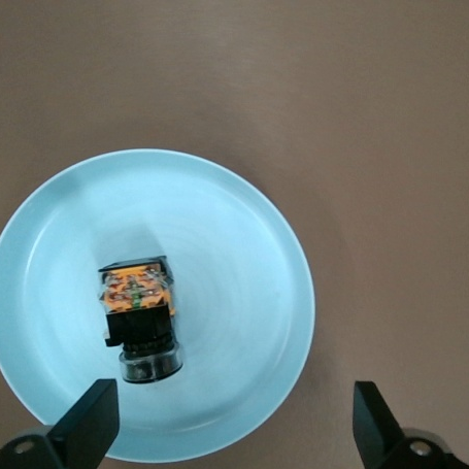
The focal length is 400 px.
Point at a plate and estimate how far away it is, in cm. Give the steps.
Position in the image: (238, 237)
Endpoints: (4, 230), (297, 378)
Span in pixels = sqrt((297 - 4)**2 + (378 - 230)**2) = 328 px
Physical span ~ 18.8 cm
Distance from the camera = focal length * physical span / span in pixels = 400 * 18.8 / 328 = 22.9 cm
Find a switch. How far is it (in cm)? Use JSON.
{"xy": [142, 321], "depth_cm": 21.8}
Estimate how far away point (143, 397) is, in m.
0.250
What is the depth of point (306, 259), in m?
0.229
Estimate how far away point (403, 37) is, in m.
0.235
